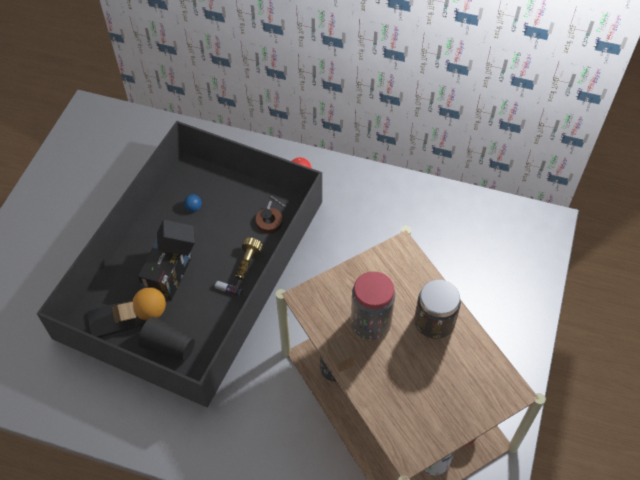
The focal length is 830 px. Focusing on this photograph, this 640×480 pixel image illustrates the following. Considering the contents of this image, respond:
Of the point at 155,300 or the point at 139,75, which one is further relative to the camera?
the point at 139,75

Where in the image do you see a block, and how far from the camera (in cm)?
[175,237], 185.3 cm

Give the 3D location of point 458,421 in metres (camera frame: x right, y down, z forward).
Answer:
(0.248, 0.325, 1.495)

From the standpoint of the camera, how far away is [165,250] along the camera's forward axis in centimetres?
187.3

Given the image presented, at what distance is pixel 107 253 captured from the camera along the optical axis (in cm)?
197.7

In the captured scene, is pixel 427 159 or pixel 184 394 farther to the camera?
pixel 427 159

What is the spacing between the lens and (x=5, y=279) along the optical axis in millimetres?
1970

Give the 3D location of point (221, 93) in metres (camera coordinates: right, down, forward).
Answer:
(-0.294, -0.437, 2.490)

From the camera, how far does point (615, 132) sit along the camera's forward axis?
329.4cm

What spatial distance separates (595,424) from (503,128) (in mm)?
1031

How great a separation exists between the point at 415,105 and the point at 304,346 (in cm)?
79.2

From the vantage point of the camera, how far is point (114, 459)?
68.04 inches

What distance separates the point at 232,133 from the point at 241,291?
0.50 m

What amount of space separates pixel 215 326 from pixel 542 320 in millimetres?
745

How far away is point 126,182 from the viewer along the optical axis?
2.13 metres

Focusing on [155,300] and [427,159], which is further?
[427,159]

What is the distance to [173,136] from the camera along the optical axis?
2.09m

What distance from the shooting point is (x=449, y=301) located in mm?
1519
